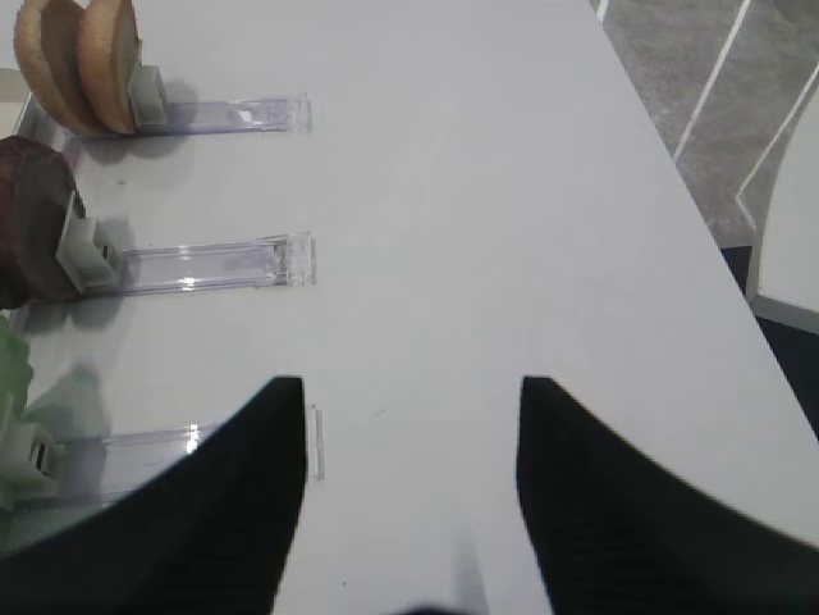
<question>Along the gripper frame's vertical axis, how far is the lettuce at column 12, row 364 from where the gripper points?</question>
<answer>Down 7.9 cm</answer>
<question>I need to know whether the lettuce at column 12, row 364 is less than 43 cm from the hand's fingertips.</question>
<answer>Yep</answer>
